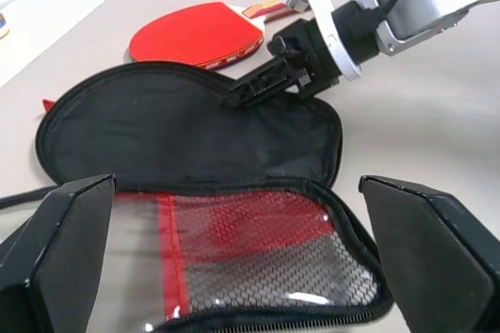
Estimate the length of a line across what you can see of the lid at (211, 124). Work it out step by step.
Physical span ≈ 28.4 cm
Opposite edges: (39, 127), (339, 122)
Span in pixels = √((339 − 39)² + (127 − 122)²) = 300 px
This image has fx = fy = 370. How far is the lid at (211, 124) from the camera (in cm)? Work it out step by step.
Depth = focal length × physical span / span in pixels = 370 × 28.4 / 300 = 35.0 cm
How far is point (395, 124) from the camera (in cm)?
33.0
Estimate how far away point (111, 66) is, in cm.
47.6
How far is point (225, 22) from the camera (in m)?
0.49
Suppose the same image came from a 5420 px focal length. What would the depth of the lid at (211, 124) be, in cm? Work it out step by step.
Depth = focal length × physical span / span in pixels = 5420 × 28.4 / 300 = 513.1 cm
